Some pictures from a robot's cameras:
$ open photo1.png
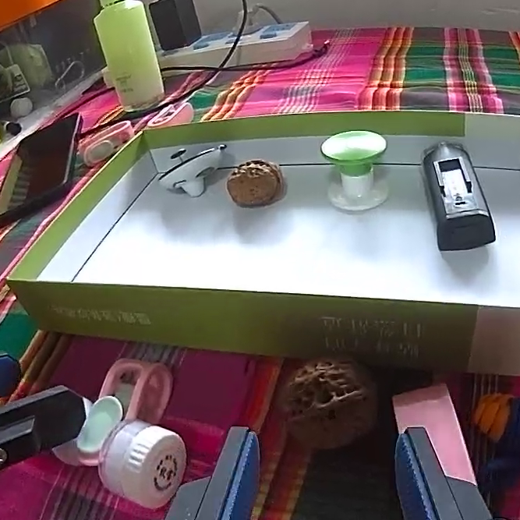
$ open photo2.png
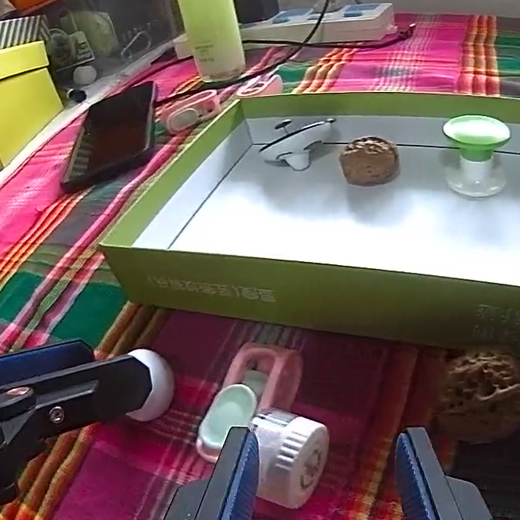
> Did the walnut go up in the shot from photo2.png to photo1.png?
no
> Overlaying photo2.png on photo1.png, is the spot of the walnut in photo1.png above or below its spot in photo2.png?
below
